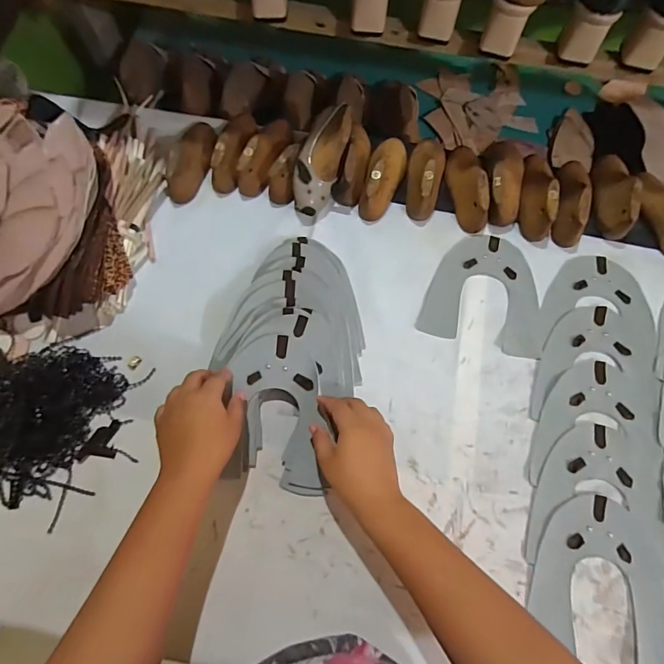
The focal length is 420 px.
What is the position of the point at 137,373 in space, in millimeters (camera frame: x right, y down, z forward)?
(-240, 52, 511)

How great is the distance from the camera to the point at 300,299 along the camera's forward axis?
1.693 ft

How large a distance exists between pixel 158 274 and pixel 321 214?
0.240 m

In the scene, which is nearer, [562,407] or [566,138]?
[562,407]

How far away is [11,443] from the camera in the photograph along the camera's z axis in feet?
1.492

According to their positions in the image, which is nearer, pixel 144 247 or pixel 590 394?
pixel 590 394

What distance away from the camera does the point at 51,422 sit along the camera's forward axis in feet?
1.543

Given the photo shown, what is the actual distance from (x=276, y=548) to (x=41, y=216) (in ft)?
1.478

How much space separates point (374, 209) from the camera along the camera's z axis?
56.6cm

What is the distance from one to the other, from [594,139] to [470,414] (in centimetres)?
67.2

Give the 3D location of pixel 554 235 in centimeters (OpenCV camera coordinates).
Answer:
(30.5, -13.2, 56.9)

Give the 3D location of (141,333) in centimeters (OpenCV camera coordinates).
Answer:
(-24.3, 0.2, 53.1)

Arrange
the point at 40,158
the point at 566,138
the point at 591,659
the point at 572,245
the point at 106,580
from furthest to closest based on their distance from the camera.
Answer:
the point at 566,138 → the point at 572,245 → the point at 40,158 → the point at 591,659 → the point at 106,580

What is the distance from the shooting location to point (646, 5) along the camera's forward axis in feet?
1.695

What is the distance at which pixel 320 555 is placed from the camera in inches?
17.37

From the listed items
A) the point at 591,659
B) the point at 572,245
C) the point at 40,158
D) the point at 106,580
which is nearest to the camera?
the point at 106,580

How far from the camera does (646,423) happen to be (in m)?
0.495

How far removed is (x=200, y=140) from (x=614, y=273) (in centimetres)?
61.3

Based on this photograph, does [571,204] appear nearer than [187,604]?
No

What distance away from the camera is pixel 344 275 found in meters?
0.553

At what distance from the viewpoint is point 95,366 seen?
50.4 centimetres

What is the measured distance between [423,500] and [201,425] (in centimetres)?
25.6

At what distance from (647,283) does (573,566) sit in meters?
0.374
